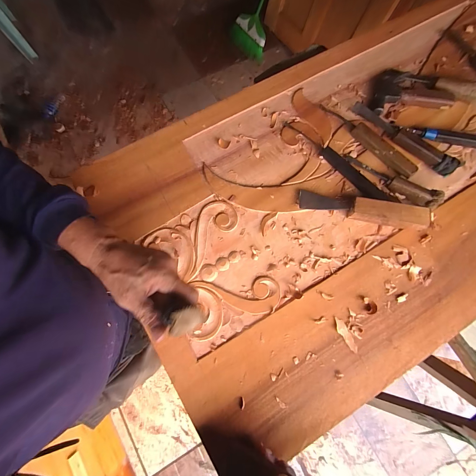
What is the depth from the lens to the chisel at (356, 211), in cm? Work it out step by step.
Edge pixels: (297, 196), (432, 222)
True span parallel to the image plane: about 24.2 cm
Apparent span = sqrt((432 - 297)^2 + (222 - 196)^2) = 137 px
Focal length: about 250 px
Distance from the camera = focal length * true span / apparent span = 250 * 24.2 / 137 = 44.2 cm
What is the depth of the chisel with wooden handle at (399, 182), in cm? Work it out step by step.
Edge pixels: (344, 158), (445, 197)
True span parallel to the image plane: about 19.7 cm
Apparent span = sqrt((445 - 344)^2 + (197 - 158)^2) = 108 px
Distance from the camera = focal length * true span / apparent span = 250 * 19.7 / 108 = 45.6 cm
